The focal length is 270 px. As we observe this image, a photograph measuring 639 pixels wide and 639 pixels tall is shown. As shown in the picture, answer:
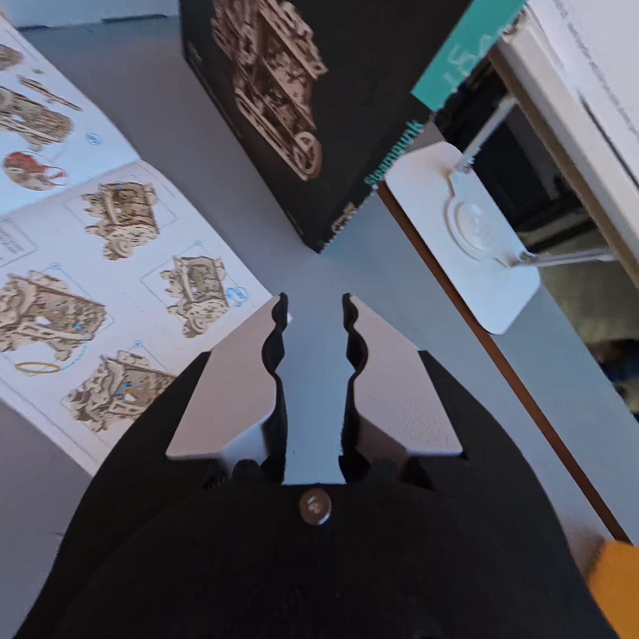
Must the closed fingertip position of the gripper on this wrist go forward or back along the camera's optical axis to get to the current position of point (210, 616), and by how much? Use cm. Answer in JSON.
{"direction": "back", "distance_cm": 11.5}

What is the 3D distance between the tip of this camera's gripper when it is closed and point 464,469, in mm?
110

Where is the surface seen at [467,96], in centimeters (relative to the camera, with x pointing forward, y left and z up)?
(101.9, -56.1, 84.7)

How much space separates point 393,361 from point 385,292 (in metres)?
0.17

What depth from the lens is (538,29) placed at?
0.517 feet

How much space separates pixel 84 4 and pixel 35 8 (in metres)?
0.03

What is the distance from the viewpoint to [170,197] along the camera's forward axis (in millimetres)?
181

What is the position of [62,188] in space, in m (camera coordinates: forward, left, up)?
(0.161, 0.155, 0.079)

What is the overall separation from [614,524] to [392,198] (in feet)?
1.41

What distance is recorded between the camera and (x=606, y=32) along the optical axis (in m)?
0.15

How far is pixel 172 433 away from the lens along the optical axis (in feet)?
0.22

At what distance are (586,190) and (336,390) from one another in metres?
0.22

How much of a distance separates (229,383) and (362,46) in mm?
147

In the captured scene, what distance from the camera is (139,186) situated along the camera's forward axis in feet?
0.58

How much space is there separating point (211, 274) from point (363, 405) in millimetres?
151

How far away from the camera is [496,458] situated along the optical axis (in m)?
0.06

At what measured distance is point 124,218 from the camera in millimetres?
167

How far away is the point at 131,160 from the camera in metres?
0.18

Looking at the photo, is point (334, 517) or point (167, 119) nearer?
point (334, 517)

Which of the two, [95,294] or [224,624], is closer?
[224,624]

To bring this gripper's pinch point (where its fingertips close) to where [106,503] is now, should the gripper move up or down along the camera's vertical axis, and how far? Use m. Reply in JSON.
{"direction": "down", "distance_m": 0.050}

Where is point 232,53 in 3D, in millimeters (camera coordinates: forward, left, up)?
(176, 57, 175)

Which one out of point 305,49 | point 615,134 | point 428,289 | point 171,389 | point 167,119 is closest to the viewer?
point 171,389

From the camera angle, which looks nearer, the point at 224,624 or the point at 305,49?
the point at 224,624

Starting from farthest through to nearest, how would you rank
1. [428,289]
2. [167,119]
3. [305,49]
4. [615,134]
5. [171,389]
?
[428,289] → [167,119] → [615,134] → [305,49] → [171,389]

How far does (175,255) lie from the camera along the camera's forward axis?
6.94 inches

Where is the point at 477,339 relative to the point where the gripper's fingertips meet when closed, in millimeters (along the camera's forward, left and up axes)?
(131, -169, -34)
